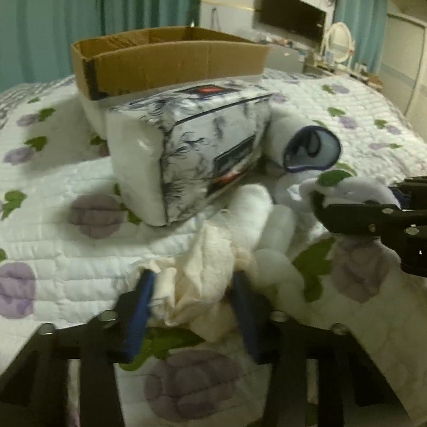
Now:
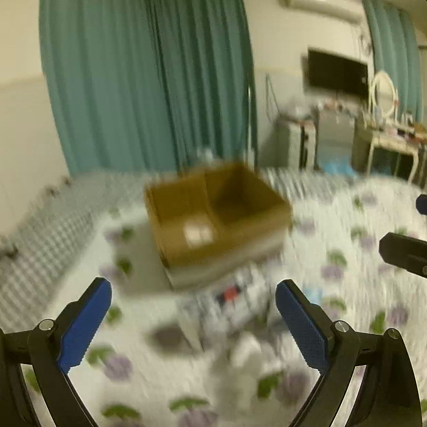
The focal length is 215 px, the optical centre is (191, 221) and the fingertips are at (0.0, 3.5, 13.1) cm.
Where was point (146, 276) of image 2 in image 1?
[66, 146]
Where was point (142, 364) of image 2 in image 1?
[52, 268]
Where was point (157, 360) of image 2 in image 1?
[79, 256]
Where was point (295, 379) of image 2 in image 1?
[354, 249]
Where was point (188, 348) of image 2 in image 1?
[135, 227]
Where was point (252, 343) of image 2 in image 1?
[264, 196]
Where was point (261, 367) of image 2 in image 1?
[288, 237]
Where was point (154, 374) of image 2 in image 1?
[75, 285]
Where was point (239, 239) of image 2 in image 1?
[204, 61]
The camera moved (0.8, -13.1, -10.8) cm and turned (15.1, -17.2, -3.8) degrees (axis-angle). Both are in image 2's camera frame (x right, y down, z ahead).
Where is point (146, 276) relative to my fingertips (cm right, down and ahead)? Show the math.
Same point in image 1: (66, 146)
Lens distortion: too large to triangulate
Depth by eye ~ 36.8 cm
Right of the camera ~ -8.0 cm
Down from the camera ~ 9.8 cm
From the fingertips = (right, down, depth) - fingertips = (-8.0, 9.8, 36.8) - (0.0, 3.5, 13.1) = (-8.0, 6.3, 23.7) cm
Between the fingers? no
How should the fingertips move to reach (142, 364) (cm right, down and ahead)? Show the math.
Same point in image 1: (52, 268)
Lens distortion: too large to triangulate
Depth by eye ~ 23.9 cm
Right of the camera ~ -6.7 cm
Down from the camera ~ 19.3 cm
From the fingertips = (right, down, depth) - fingertips = (-6.7, 19.3, 23.9) - (0.0, 3.5, 13.1) = (-6.7, 15.8, 10.8) cm
Between the fingers? no
